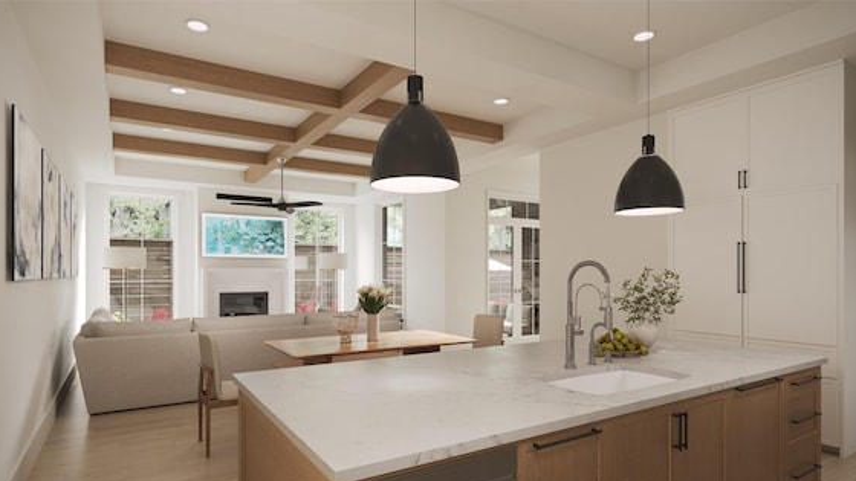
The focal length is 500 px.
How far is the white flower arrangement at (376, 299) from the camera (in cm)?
410.5
